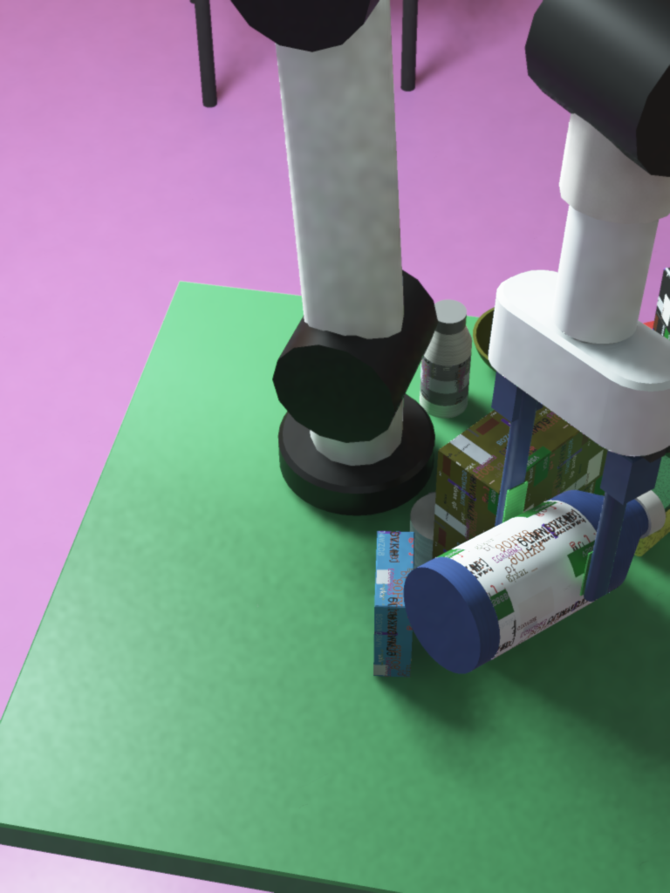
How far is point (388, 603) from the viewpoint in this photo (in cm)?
110.1

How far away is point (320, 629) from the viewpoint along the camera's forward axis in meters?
1.192

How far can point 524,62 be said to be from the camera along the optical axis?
301.4 centimetres

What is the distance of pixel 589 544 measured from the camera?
35.49 inches

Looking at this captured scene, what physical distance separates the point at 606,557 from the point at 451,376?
0.457m

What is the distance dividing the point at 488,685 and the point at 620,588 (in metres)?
0.143

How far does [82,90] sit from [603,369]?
2348mm

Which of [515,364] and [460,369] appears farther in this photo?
[460,369]

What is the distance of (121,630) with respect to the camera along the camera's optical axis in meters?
1.194

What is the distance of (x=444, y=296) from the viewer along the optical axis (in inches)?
99.65

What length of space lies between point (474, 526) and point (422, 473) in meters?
0.203

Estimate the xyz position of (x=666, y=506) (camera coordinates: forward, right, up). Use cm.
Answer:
(122.3, 26.3, -4.7)

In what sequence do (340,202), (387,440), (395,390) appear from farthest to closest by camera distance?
(387,440)
(395,390)
(340,202)

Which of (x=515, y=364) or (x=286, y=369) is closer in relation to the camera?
(x=515, y=364)

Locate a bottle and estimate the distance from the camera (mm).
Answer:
(447,363), 1303 mm

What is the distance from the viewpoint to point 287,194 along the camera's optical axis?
2724mm

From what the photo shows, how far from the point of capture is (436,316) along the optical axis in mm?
1242

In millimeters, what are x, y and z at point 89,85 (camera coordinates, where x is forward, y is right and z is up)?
(2970, -473, 695)
